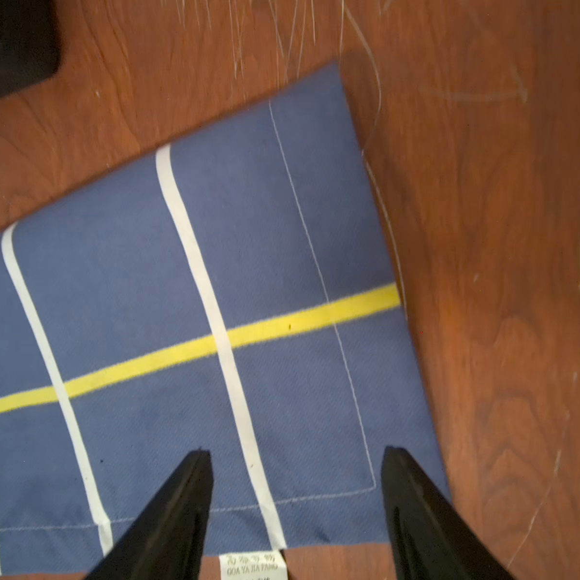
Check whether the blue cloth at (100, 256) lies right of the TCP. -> no
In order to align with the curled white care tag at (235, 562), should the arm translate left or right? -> left
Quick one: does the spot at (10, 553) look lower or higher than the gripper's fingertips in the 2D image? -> lower
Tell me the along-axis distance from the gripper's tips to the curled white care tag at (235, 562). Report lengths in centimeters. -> 4 centimeters
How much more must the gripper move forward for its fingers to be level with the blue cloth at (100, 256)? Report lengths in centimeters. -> 11 centimeters
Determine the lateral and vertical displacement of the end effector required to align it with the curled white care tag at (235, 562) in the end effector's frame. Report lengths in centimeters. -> left 4 centimeters / down 13 centimeters
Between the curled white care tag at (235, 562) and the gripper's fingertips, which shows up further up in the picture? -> the gripper's fingertips
